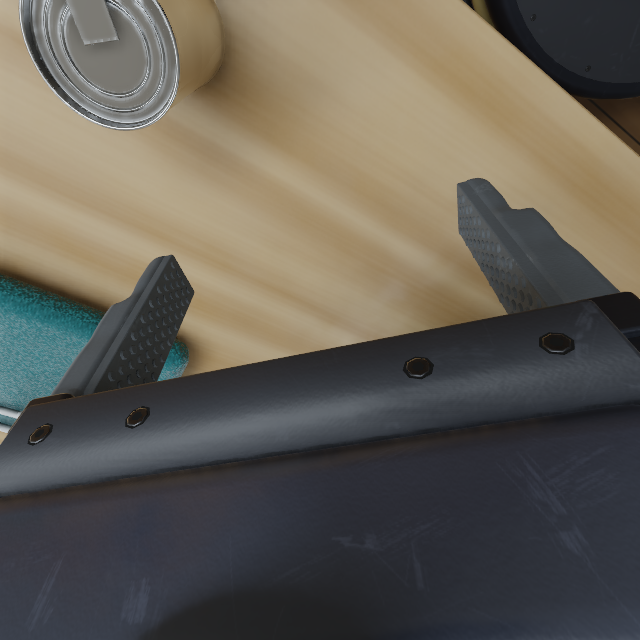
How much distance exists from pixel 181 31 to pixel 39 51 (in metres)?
0.06

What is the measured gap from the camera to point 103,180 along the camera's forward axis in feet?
0.92

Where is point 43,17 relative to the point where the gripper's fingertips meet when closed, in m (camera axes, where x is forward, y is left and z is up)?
(-0.009, 0.100, 0.082)

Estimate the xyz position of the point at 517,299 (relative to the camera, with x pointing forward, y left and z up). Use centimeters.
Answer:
(10.0, -5.1, 0.5)

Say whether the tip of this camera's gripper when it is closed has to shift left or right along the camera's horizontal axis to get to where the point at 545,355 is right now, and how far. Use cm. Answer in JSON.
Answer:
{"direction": "right", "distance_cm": 3.6}

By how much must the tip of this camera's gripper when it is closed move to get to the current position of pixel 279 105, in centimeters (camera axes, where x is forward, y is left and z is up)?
(9.6, 2.3, 10.8)

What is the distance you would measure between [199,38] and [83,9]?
0.05m

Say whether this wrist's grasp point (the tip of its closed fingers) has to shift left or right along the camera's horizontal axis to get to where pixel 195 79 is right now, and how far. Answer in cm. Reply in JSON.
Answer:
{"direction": "left", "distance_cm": 5.7}

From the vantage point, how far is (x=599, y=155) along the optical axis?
0.27m

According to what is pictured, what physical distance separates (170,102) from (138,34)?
0.079 ft

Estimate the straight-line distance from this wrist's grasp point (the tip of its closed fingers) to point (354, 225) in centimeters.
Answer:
15.9

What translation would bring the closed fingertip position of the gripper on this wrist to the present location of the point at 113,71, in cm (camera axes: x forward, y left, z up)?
(0.3, 8.0, 6.9)

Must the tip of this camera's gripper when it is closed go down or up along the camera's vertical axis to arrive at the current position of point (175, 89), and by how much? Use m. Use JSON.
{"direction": "up", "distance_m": 0.063}

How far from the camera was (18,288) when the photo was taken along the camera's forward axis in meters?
0.32

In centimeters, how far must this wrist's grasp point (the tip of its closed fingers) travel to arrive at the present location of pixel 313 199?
14.9

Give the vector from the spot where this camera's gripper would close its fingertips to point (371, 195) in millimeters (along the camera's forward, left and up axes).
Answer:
(135, -41, 62)

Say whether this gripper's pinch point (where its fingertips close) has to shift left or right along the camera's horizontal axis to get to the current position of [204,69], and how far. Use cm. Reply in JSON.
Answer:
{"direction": "left", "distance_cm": 5.6}

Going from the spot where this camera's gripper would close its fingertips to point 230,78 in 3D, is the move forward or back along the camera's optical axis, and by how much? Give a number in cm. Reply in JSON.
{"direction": "forward", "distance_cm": 8.6}

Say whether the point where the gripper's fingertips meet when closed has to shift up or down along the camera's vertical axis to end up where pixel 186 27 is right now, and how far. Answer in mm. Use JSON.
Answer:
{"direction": "up", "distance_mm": 92}

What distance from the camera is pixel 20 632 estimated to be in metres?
0.05
